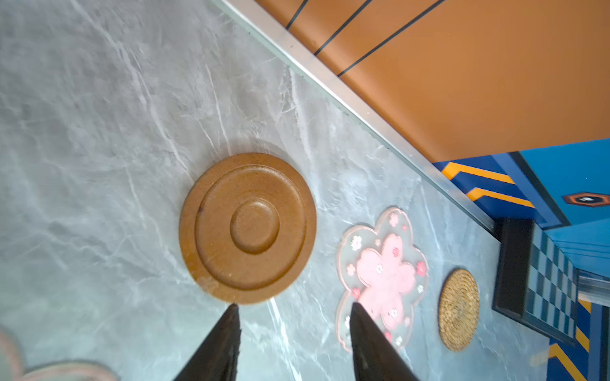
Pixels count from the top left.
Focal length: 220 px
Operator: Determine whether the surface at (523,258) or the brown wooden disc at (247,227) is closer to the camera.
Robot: The brown wooden disc at (247,227).
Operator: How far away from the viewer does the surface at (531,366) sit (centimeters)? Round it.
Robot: 48 cm.
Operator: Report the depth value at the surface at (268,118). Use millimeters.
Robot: 191 mm.
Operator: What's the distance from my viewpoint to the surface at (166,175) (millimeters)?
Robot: 151 mm.
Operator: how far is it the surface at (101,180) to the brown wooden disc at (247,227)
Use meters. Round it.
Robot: 0.10 m.
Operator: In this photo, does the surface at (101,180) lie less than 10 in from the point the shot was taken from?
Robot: Yes.
